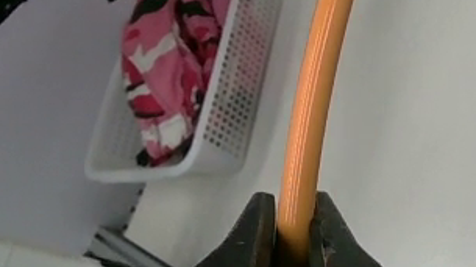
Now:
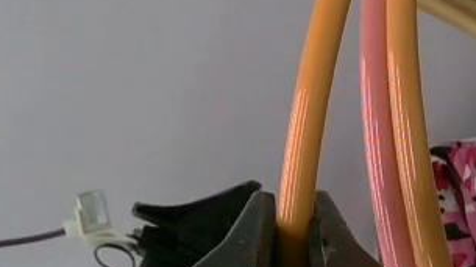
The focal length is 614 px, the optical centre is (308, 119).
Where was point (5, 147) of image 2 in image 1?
out of view
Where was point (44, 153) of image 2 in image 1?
out of view
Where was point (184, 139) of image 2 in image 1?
out of view
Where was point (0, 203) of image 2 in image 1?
out of view
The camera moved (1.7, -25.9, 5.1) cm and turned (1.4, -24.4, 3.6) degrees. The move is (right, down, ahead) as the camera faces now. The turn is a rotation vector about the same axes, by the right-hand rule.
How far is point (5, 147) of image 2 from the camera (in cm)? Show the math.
In image 1: out of view, so can't triangulate
Estimated depth: about 77.2 cm
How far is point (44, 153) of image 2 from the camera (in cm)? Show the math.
In image 1: out of view, so can't triangulate
Estimated depth: about 78.8 cm
